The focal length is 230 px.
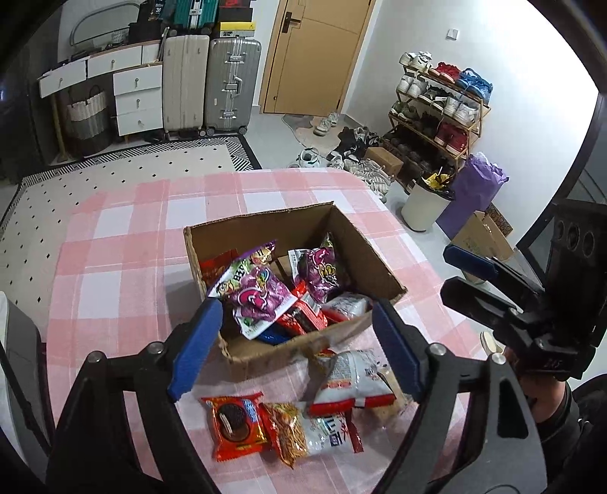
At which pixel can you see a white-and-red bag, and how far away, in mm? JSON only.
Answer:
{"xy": [349, 380], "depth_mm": 235}

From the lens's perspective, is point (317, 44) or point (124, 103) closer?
point (124, 103)

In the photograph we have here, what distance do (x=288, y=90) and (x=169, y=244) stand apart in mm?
2412

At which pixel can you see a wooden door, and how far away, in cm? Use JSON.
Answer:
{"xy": [315, 57], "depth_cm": 191.6}

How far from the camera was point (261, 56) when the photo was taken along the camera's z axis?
1.76 m

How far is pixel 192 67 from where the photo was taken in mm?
1289

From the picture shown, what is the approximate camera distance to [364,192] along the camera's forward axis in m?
0.66

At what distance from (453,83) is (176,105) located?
7.099 ft

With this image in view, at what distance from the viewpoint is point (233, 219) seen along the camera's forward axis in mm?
302

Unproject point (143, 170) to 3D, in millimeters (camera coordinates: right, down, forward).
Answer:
(-1099, -505, 1366)

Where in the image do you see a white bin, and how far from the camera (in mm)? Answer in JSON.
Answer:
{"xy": [425, 205], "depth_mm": 1325}

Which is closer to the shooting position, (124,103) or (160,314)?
(160,314)

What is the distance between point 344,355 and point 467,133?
6.059 ft

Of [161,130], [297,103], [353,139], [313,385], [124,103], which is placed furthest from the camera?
[297,103]

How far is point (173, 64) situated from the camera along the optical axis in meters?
1.20

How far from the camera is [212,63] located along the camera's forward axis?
1338 millimetres

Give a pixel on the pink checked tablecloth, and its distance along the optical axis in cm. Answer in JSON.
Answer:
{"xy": [125, 243], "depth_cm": 36.3}

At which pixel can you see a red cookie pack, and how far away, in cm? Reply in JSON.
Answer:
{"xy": [233, 421], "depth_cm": 20.6}

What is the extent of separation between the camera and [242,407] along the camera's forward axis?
22.3 centimetres

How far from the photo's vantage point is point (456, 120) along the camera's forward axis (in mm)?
1231

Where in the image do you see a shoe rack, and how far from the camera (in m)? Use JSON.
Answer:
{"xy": [444, 110], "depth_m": 1.274}

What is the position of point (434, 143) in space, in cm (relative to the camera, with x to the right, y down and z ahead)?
(108.6, -74.9, 146.6)

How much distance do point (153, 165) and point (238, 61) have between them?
3.407 feet
